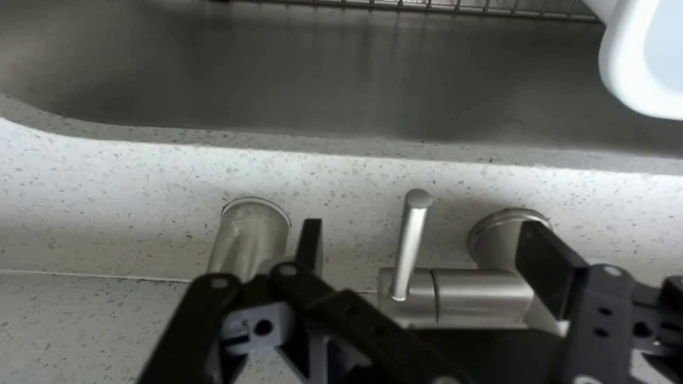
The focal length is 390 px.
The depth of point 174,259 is 29 centimetres.
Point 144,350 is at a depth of 26 centimetres.
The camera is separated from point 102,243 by 28 centimetres.
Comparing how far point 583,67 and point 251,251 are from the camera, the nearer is point 251,251.
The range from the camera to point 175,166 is 23 centimetres.
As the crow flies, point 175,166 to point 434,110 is 17 centimetres.
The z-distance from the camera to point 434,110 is 27 centimetres.
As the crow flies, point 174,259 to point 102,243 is 5 centimetres.
